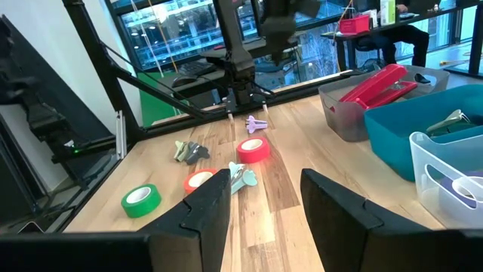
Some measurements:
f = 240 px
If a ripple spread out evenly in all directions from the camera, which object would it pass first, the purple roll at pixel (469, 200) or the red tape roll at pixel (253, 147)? the purple roll
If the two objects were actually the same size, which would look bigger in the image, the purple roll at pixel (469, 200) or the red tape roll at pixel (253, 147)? the purple roll
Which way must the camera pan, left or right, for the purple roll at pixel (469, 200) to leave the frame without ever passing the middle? left
